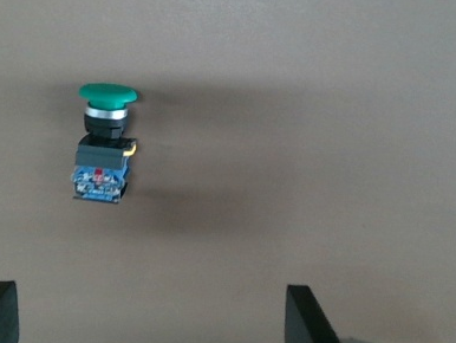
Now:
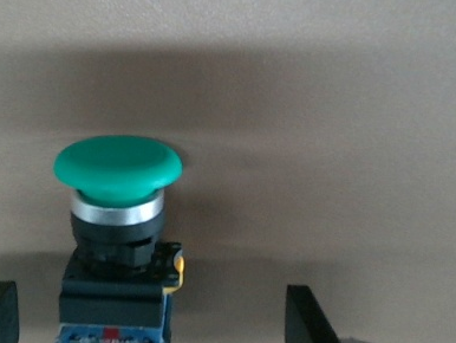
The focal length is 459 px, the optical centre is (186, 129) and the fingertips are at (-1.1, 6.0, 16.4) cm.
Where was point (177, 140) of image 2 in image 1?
[138, 87]
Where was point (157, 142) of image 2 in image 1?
[127, 87]
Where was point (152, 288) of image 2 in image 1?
[119, 151]
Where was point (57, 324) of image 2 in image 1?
[74, 166]
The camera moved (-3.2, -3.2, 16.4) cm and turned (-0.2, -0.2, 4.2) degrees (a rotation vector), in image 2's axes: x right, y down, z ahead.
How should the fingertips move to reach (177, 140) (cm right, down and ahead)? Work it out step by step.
Same point in image 1: (138, 87)
Lens distortion: small
Without the rotation = (138, 87) rotated by (0.2, 0.2, -4.2) degrees = (137, 89)
Parallax in y = 89 - 140 = -51 px
Pixels from centre = 89 - 129 = -40 px
Depth = (focal length × move down - pixels from centre × move ahead) / parallax = (459 × (-3.2) - (-40) × 16.4) / (-51) = (-1468.8 - (-656)) / (-51) = -812.8 / (-51) = 15.9 cm
Right of the camera = (x - centre x) × depth / focal length = (177 - 186) × 15.9 / 459 = -0.3 cm
Down from the camera = (y - centre y) × depth / focal length = (140 - 129) × 15.9 / 459 = 0.4 cm
From the fingertips = (right, down, depth) - fingertips = (-0.3, 0.4, 15.9) - (-1.1, 6.0, 16.4) = (0.8, -5.6, -0.5) cm
Would closing now pinch that exact spot? no
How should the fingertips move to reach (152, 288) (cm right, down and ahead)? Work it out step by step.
Same point in image 1: (119, 151)
Lens distortion: small
Without the rotation = (119, 151) rotated by (0.2, 0.2, -4.2) degrees = (122, 154)
Parallax in y = 154 - 288 = -134 px
Pixels from centre = 154 - 129 = 25 px
Depth = (focal length × move down - pixels from centre × move ahead) / parallax = (459 × (-3.2) - 25 × 16.4) / (-134) = (-1468.8 - 410) / (-134) = -1878.8 / (-134) = 14.0 cm
Right of the camera = (x - centre x) × depth / focal length = (152 - 186) × 14.0 / 459 = -1.0 cm
Down from the camera = (y - centre y) × depth / focal length = (288 - 129) × 14.0 / 459 = 4.8 cm
From the fingertips = (right, down, depth) - fingertips = (-1.0, 4.8, 14.0) - (-1.1, 6.0, 16.4) = (0.1, -1.2, -2.4) cm
Would closing now pinch that exact spot? maybe
